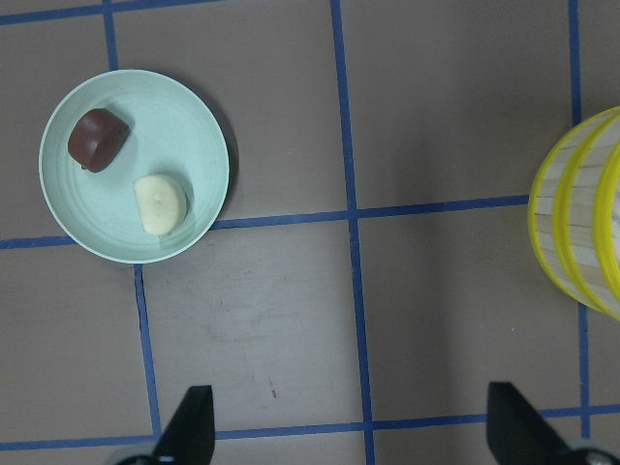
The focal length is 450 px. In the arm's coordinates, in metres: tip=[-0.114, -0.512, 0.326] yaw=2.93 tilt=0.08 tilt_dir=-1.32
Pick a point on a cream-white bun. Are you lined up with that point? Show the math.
Cream-white bun: pixel (161, 203)
Where the gripper would land: (338, 275)
Error right in the picture ≈ -0.177 m
Error up in the picture ≈ 0.080 m
Picture right, in the arm's axes = (cos(yaw), sin(yaw)) = (cos(2.93), sin(2.93)) = (-0.978, 0.210)
Picture up, in the arm's axes = (-sin(yaw), cos(yaw)) = (-0.210, -0.978)
Move = error right · picture right + error up · picture up = -0.177 · (-0.978, 0.210) + 0.080 · (-0.210, -0.978) = (0.156, -0.115) m
Goal = tip + move = (-0.114, -0.512) + (0.156, -0.115) = (0.042, -0.627) m
Length of the move = √(0.156² + (-0.115)²) = 0.194 m
Lined up (within 0.02 m)? 0.194 ≥ 0.02, so no
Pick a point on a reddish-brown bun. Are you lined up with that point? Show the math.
Reddish-brown bun: pixel (97, 139)
Where the gripper would land: (338, 275)
Error right in the picture ≈ -0.238 m
Error up in the picture ≈ 0.145 m
Picture right, in the arm's axes = (cos(yaw), sin(yaw)) = (cos(2.93), sin(2.93)) = (-0.978, 0.210)
Picture up, in the arm's axes = (-sin(yaw), cos(yaw)) = (-0.210, -0.978)
Move = error right · picture right + error up · picture up = -0.238 · (-0.978, 0.210) + 0.145 · (-0.210, -0.978) = (0.202, -0.192) m
Goal = tip + move = (-0.114, -0.512) + (0.202, -0.192) = (0.088, -0.704) m
Length of the move = √(0.202² + (-0.192)²) = 0.279 m
Lined up (within 0.02 m)? 0.279 ≥ 0.02, so no
